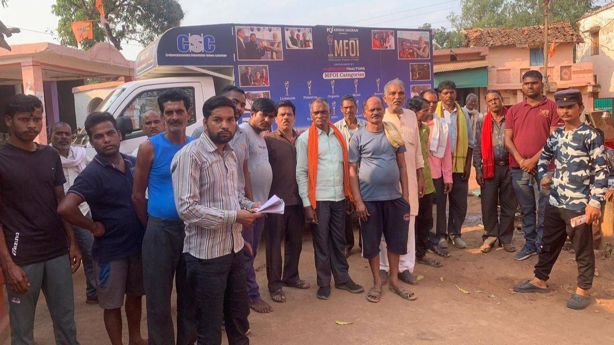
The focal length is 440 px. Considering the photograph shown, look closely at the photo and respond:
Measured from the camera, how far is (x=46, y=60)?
10.9m

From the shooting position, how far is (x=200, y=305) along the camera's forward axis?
8.86ft

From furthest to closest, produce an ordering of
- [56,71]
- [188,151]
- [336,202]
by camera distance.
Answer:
[56,71]
[336,202]
[188,151]

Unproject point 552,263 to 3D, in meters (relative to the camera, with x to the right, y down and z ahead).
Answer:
(2.32, 0.86, 4.17)

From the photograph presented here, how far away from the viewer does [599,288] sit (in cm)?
434

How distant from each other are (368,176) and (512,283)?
194 centimetres

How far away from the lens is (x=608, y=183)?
3832mm

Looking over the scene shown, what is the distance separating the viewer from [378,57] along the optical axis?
641 cm

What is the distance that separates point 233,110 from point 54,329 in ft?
6.20

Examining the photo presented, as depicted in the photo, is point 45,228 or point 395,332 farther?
point 395,332

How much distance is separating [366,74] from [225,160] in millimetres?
4083

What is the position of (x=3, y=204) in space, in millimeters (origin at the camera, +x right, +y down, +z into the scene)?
(-1868, 196, 2719)

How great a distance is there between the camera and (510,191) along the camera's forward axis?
18.0ft

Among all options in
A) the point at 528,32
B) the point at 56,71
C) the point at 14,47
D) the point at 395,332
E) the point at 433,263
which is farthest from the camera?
the point at 528,32

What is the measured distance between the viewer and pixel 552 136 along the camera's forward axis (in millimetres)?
4184

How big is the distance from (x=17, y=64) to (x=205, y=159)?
10603 millimetres

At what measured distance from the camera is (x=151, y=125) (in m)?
4.43

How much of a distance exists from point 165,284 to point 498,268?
3.76 metres

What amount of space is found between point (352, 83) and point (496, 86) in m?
18.3

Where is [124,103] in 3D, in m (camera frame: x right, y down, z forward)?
(-2.30, -0.87, 5.57)

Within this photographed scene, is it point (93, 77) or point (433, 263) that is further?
point (93, 77)

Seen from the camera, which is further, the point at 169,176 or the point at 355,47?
the point at 355,47

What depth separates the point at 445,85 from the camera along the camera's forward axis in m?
5.84
